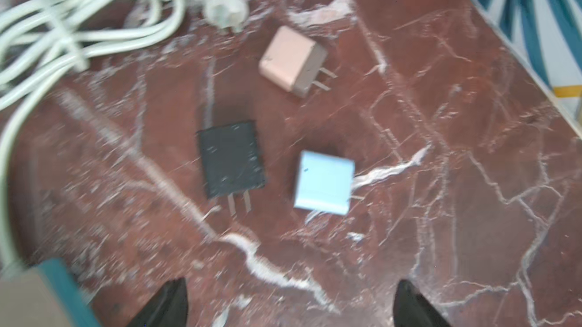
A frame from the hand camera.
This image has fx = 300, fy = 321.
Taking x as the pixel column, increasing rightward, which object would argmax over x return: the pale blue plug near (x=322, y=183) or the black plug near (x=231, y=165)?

The pale blue plug

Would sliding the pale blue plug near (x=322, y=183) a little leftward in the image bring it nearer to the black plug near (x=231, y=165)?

Yes

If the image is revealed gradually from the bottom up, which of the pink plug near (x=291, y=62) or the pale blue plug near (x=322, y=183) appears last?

The pink plug

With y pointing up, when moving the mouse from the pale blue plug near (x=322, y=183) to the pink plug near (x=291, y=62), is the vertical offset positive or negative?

Positive

